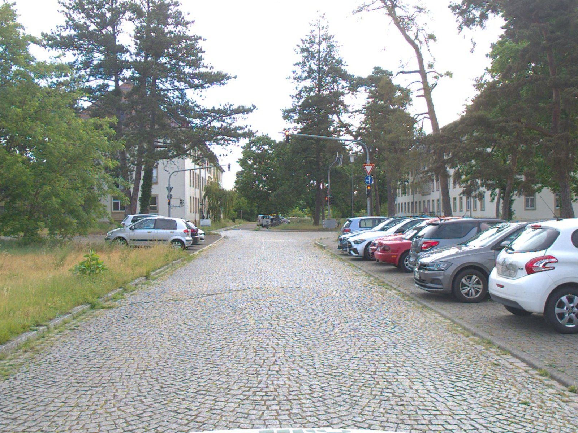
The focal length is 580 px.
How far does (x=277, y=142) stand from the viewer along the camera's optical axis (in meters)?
71.0

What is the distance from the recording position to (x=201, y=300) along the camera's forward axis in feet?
35.7

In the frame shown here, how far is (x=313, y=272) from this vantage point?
16227 millimetres

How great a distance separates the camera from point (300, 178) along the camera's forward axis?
6662cm

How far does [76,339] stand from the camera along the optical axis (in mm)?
7802

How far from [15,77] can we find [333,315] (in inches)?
746

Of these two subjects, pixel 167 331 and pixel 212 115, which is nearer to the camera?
pixel 167 331

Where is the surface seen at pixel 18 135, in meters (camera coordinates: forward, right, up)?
(23.46, -10.99, 3.15)

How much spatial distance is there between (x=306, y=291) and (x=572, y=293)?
5.30 meters

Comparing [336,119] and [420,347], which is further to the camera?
[336,119]

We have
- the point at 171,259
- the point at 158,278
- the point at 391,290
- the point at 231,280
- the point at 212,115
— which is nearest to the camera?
the point at 391,290

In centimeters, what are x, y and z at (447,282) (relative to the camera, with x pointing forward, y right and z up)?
(1088, 293, -116)

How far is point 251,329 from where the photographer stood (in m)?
7.89

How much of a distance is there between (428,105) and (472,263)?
3576 cm

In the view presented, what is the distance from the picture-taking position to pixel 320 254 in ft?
80.9

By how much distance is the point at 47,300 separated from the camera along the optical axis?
981 cm

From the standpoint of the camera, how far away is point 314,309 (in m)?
9.70

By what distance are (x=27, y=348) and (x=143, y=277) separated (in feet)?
25.9

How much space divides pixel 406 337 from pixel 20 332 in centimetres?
501

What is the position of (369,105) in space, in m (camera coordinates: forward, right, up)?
(64.00, 8.84, 11.60)

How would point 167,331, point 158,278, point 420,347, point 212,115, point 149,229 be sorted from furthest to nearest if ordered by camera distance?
point 212,115, point 149,229, point 158,278, point 167,331, point 420,347

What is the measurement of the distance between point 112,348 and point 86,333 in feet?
4.35

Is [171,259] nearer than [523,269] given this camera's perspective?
No
